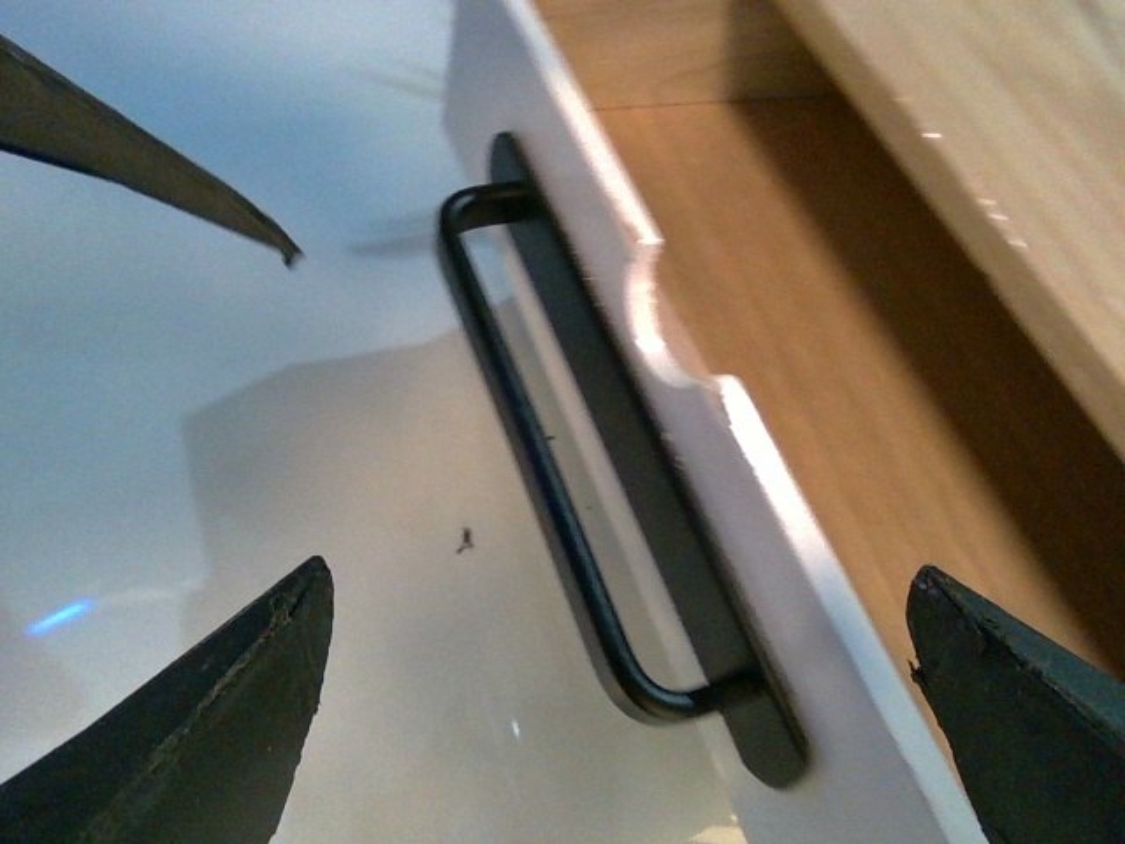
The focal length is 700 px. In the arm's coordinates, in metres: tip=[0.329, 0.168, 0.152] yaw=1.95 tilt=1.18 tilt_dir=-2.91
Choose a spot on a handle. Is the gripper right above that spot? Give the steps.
Handle: at (528, 458)
Where the gripper would land: (386, 806)
Error right in the image ~ 0.000 m
Error up in the image ~ 0.054 m
Image right, in the arm's axes = (cos(yaw), sin(yaw)) = (cos(1.95), sin(1.95)) = (-0.370, 0.929)
Image up, in the arm's axes = (-sin(yaw), cos(yaw)) = (-0.929, -0.370)
Move = error right * image right + error up * image up = 0.000 * (-0.370, 0.929) + 0.054 * (-0.929, -0.370) = (-0.050, -0.020) m
Goal = tip + move = (0.329, 0.168) + (-0.050, -0.020) = (0.279, 0.148) m
Distance to move = sqrt((-0.050)**2 + (-0.020)**2) = 0.054 m
Lined up (within 0.02 m)? 0.054 >= 0.02, so no
